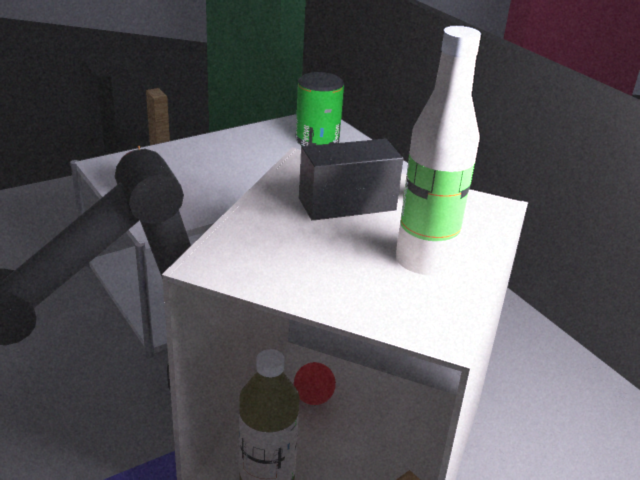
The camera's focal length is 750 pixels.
**Question:** How much distance separates the camera from the box at (349, 178)? Round it.
**Answer:** 79 cm

**Question:** Compute the depth of the ball at (315, 383) in camera coordinates. Round it.
**Answer:** 98 cm

**Question:** Hey, which is nearer the camera, the bottle at (268, 422) or the can at (319, 108)?
**Answer:** the bottle

**Question:** What's the length of the vector from the box at (349, 178) to the bottle at (268, 422)? Round it.
**Answer:** 28 cm

**Question:** I'd like the distance from the camera to the surface at (497, 169). Round it.
**Answer:** 123 cm

**Question:** Guess how far the surface at (624, 306) is from the lens. Round it.
**Answer:** 107 cm

**Question:** What's the distance from my viewpoint to the surface at (27, 108)? Round it.
**Answer:** 333 cm

**Question:** 200 cm — is the surface at (283, 341) closer than that to the camera? Answer yes or no.
**Answer:** yes

